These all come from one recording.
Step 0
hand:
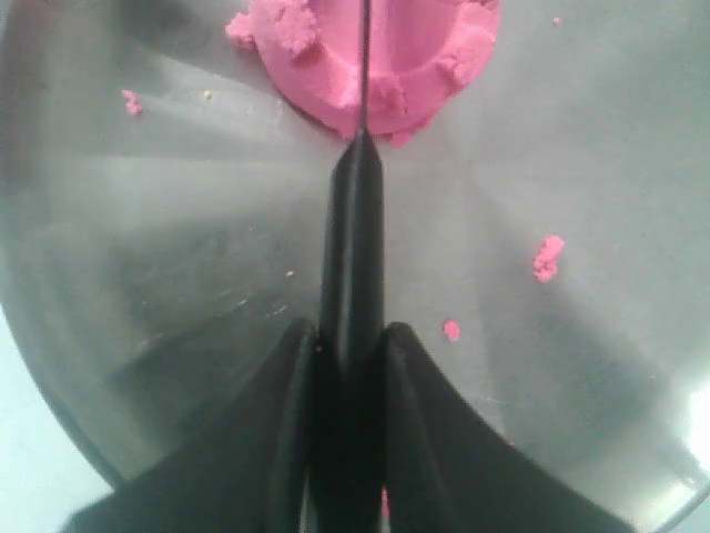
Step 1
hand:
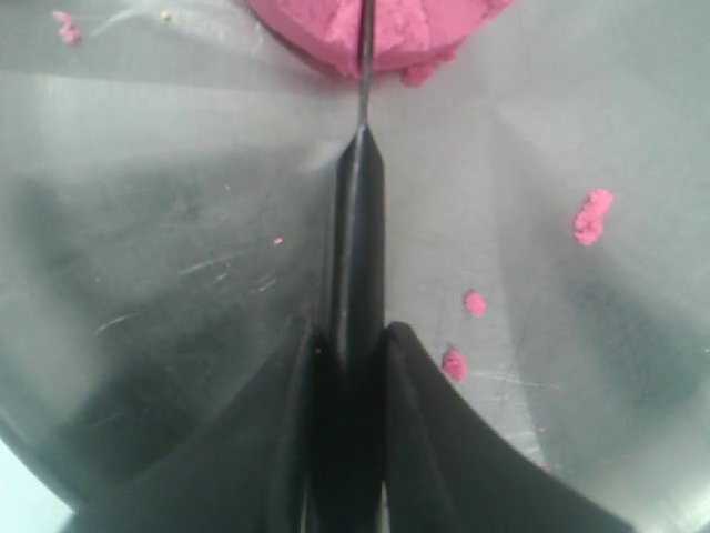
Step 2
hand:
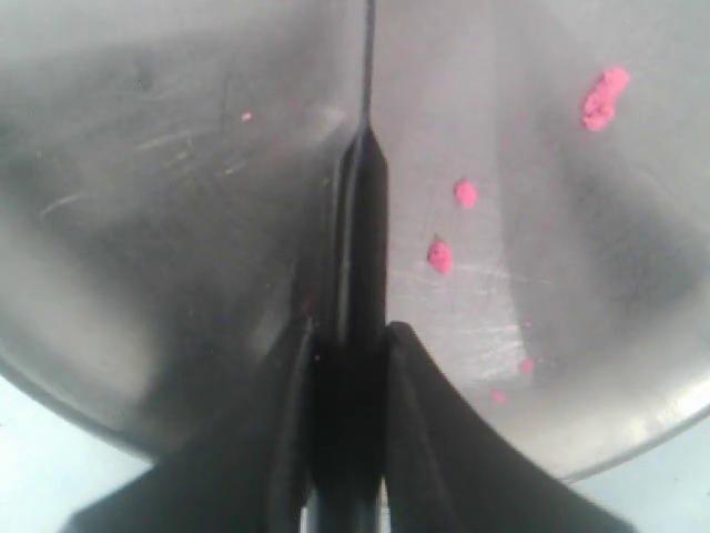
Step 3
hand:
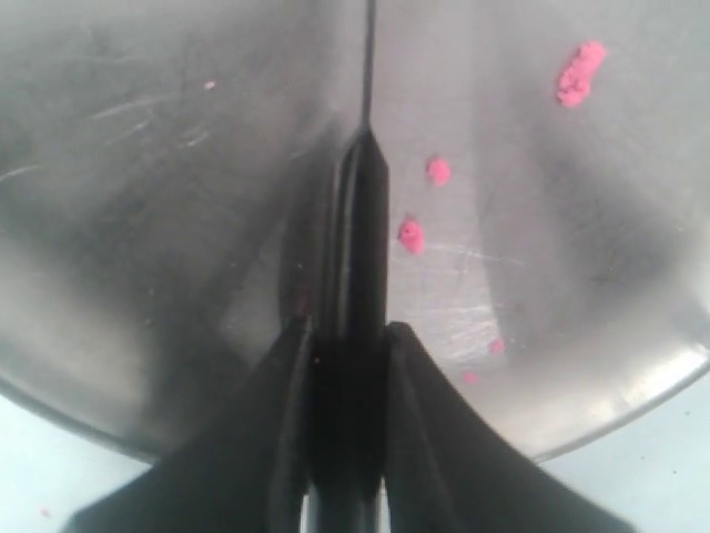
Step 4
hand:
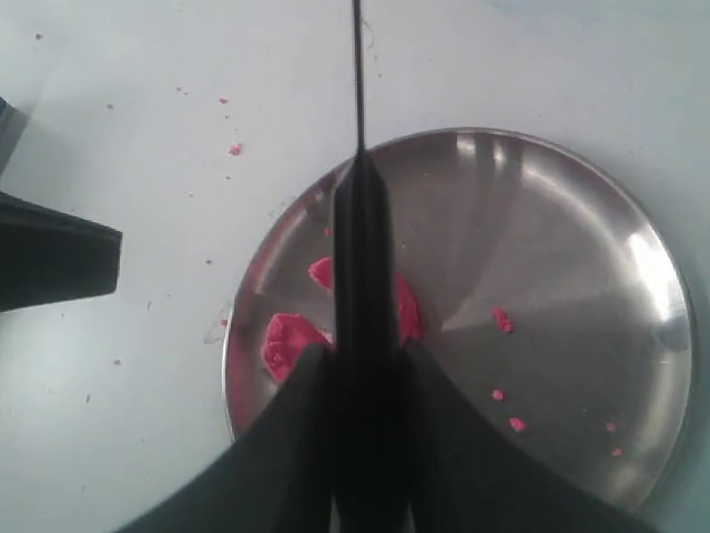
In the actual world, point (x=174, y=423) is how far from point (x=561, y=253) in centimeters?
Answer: Going straight from point (x=174, y=423) to point (x=561, y=253) covers 27.1 cm.
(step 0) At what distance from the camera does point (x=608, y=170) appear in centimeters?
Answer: The range from the camera to point (x=608, y=170) is 19.1 cm.
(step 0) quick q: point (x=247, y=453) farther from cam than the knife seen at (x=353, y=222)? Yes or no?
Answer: no
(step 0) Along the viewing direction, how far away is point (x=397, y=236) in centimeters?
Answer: The scene depth at point (x=397, y=236) is 17.3 cm.
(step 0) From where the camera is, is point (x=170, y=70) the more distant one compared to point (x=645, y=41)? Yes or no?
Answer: no
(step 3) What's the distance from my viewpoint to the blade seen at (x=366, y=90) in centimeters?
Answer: The z-distance from the camera to the blade seen at (x=366, y=90) is 12.2 cm.
